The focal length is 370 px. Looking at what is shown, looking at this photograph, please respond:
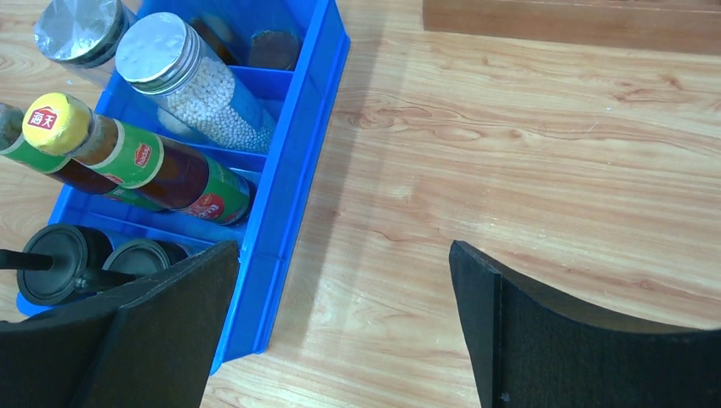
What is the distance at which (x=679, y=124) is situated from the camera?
31.0cm

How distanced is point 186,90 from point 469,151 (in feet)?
0.798

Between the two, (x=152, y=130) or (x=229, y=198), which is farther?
(x=152, y=130)

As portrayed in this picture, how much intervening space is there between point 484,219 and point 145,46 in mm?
293

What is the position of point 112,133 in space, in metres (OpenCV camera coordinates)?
(-0.145, -0.040, 0.214)

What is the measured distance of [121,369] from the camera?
7.7 cm

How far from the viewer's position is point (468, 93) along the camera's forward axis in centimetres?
35.7

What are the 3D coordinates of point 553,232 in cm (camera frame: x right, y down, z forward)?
(16.7, 2.6, 30.8)

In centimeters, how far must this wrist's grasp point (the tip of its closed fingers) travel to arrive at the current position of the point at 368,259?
19.0

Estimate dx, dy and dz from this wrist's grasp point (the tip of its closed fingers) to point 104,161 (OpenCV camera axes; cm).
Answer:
(-14.5, -4.3, 6.7)

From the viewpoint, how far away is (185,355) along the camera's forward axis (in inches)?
4.14

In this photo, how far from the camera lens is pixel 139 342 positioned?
83 millimetres

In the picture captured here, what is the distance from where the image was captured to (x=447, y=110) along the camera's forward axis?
14.02 inches

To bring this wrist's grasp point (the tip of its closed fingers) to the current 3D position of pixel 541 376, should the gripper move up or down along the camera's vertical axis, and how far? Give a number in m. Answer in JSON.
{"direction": "down", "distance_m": 0.017}

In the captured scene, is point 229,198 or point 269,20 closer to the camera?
point 229,198

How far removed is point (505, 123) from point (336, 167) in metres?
0.166

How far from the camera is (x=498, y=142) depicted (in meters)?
0.338

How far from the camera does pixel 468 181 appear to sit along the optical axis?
33.5cm

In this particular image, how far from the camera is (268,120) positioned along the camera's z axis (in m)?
0.351

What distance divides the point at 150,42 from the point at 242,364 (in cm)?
27.4

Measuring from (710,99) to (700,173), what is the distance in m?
0.069

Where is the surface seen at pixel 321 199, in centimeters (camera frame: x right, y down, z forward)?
(-3.5, -0.3, 35.9)

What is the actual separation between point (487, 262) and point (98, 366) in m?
0.102

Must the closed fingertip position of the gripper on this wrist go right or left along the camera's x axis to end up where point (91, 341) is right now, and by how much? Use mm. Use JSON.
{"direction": "left", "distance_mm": 44}
